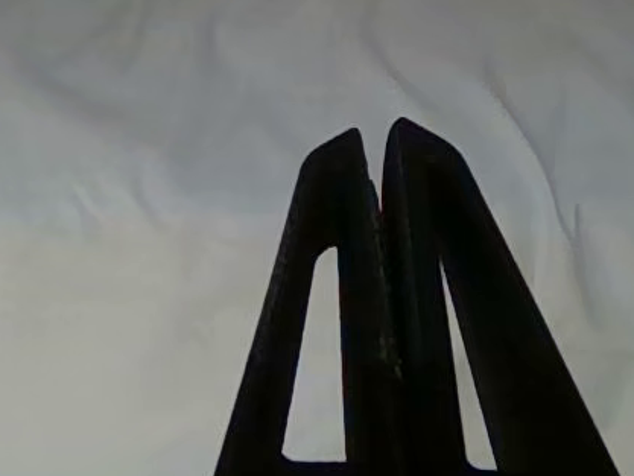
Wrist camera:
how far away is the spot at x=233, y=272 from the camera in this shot 39.2 cm
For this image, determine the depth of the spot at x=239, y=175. 38.5 cm
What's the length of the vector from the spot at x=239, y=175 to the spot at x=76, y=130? 6.9 cm
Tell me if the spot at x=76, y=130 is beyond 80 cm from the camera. nope
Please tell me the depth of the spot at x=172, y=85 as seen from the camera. 40.0 cm
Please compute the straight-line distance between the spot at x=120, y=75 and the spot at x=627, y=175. 20.5 cm
